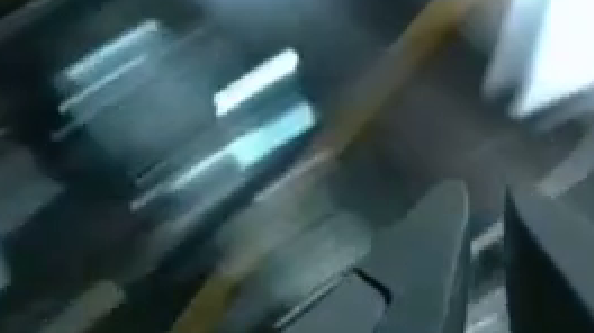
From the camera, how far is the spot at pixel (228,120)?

Relative to the camera, the spot at pixel (228,120) sits at a depth of 296.1 centimetres.

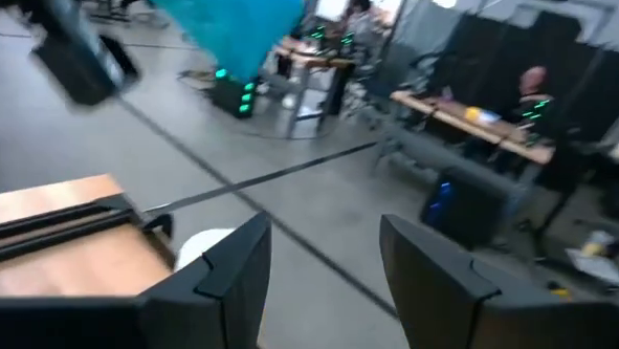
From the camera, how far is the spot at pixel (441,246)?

Relative to the camera, the spot at pixel (441,246) sits at a depth of 8.2 centimetres.

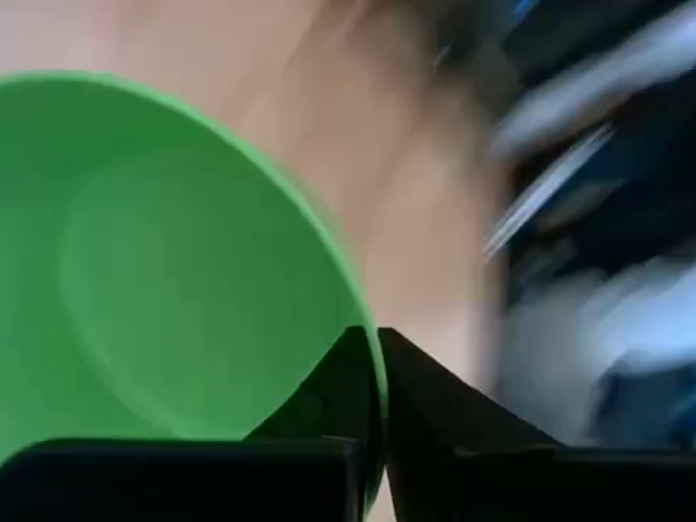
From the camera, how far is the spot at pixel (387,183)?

Relative to the camera, the spot at pixel (387,183) sits at a depth of 45.1 centimetres.

